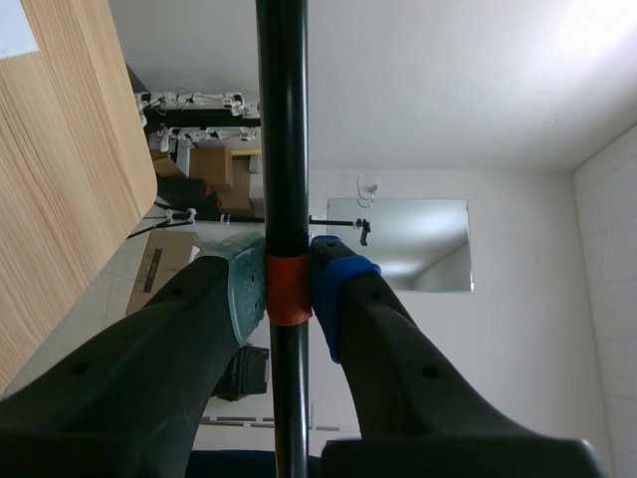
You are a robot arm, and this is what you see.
1. Identify the one closer to the camera: the point at [245, 124] or the point at [520, 183].
Looks like the point at [245, 124].
2. Give the depth of the point at [591, 274] relative to the camera. Report lengths in metres.
Looks like 2.33 m.
3. At what distance from the camera does the point at [488, 76] appear? Report lengths in metres.
Close to 1.71 m.
4. From this vantage point, how far off is the point at [102, 206]? Report lengths in metres.
It's roughly 0.49 m from the lens.
5. depth of the point at [316, 403]
Report lengths in metres.
It's about 2.28 m away.
6. So how far away from us is the point at [491, 217] in this picture? Report lengths in metres.
About 2.54 m.
